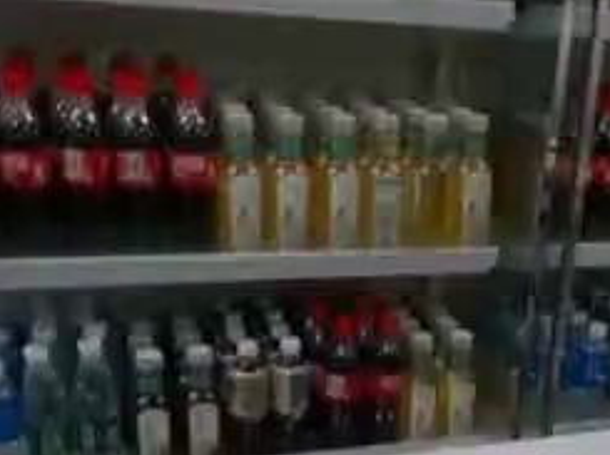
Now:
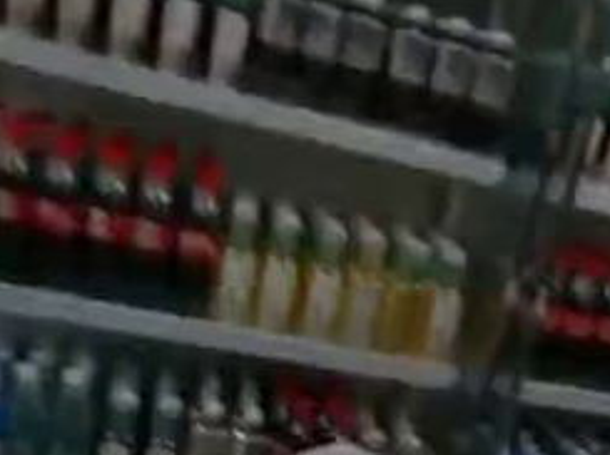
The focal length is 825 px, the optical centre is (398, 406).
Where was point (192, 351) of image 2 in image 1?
[211, 290]
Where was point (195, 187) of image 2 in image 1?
[174, 99]
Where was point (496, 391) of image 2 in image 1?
[541, 264]
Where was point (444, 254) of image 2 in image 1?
[464, 122]
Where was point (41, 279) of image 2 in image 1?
[26, 245]
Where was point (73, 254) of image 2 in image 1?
[55, 209]
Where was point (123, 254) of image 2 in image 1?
[111, 197]
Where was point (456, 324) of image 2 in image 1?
[489, 198]
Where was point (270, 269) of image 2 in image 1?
[278, 179]
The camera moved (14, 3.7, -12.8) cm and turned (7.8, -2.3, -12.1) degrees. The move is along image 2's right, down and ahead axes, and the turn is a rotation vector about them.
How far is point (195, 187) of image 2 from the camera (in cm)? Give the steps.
Match in image 1: (174, 99)
Lens distortion: small
Without the rotation = (174, 99) rotated by (-7.8, 2.3, 12.1) degrees = (272, 189)
Parallax in x = 272 - 195 = 77 px
Pixels from centre = 272 - 398 = -126 px
Depth = (focal length · move right - pixels from centre · move ahead) / parallax = (825 · 14 - (-126) · (-12.8)) / 77 = (11550 - 1612.8) / 77 = 9937.2 / 77 = 129.1 cm
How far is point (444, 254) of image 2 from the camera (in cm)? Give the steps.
Match in image 1: (464, 122)
Lens distortion: small
Without the rotation = (464, 122) rotated by (-7.8, 2.3, 12.1) degrees = (539, 263)
Parallax in x = 539 - 444 = 95 px
Pixels from centre = 539 - 398 = 141 px
Depth = (focal length · move right - pixels from centre · move ahead) / parallax = (825 · 14 - 141 · (-12.8)) / 95 = (11550 - (-1804.8)) / 95 = 13354.8 / 95 = 140.6 cm
